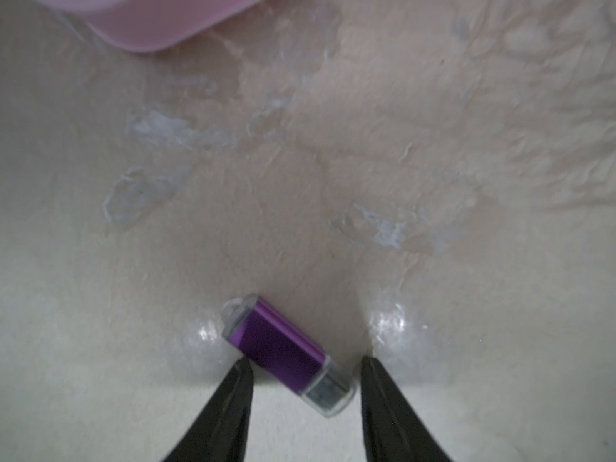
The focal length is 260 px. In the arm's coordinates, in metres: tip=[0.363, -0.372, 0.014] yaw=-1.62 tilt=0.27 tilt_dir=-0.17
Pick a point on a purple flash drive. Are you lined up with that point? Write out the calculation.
Purple flash drive: pixel (257, 331)
Where the gripper would land: (310, 371)
Error right in the picture ≈ -0.018 m
Error up in the picture ≈ 0.020 m
Picture right, in the arm's axes = (cos(yaw), sin(yaw)) = (cos(-1.62), sin(-1.62)) = (-0.049, -0.999)
Picture up, in the arm's axes = (-sin(yaw), cos(yaw)) = (0.999, -0.049)
Move = error right * picture right + error up * picture up = -0.018 * (-0.049, -0.999) + 0.020 * (0.999, -0.049) = (0.021, 0.017) m
Target = tip + move = (0.363, -0.372) + (0.021, 0.017) = (0.384, -0.355) m
Distance to move = sqrt(0.021^2 + 0.017^2) = 0.027 m
Lined up (within 0.02 m)? 0.027 >= 0.02, so no
